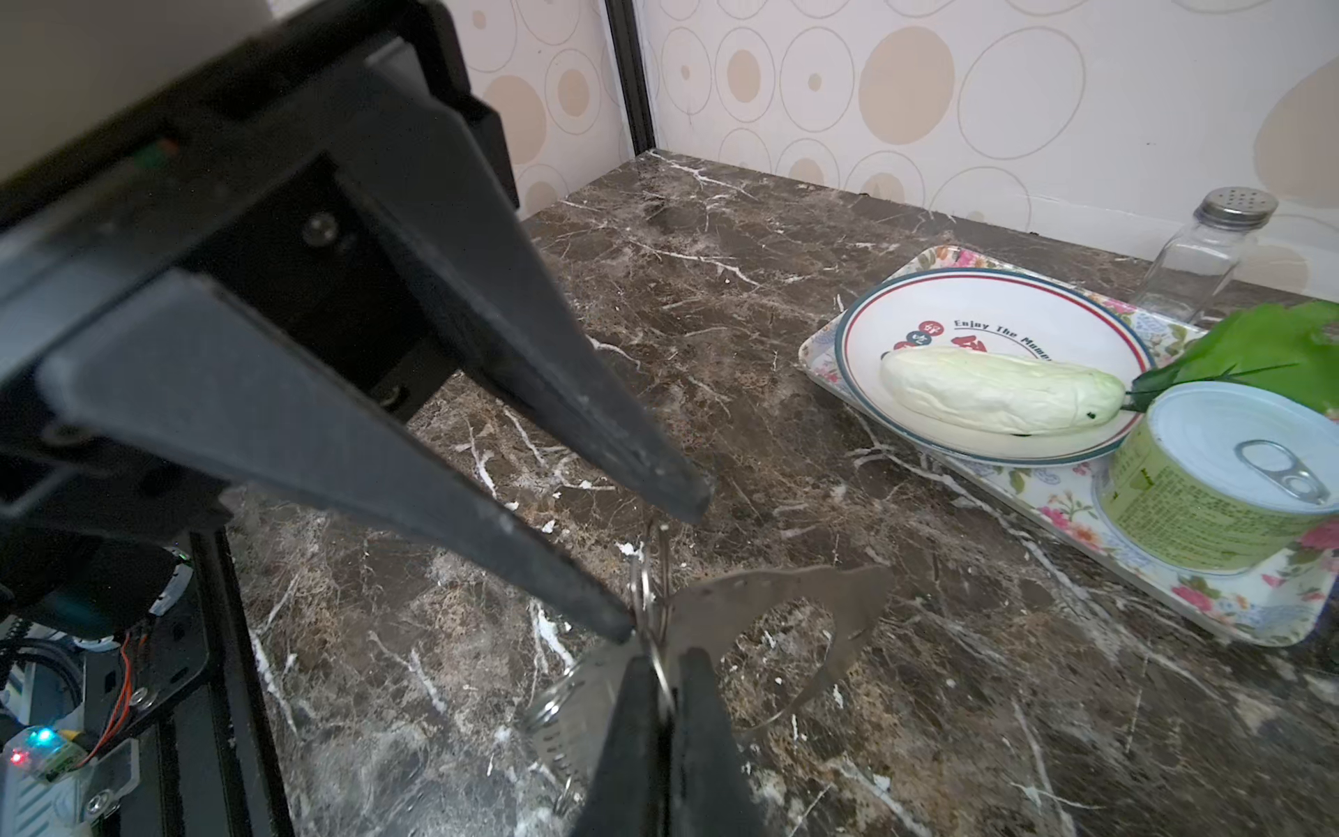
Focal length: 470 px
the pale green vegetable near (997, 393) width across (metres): 0.046
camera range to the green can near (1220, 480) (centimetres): 21.7
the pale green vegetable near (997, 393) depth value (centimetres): 28.6
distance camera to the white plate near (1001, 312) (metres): 0.380
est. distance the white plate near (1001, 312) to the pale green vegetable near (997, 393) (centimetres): 13.4
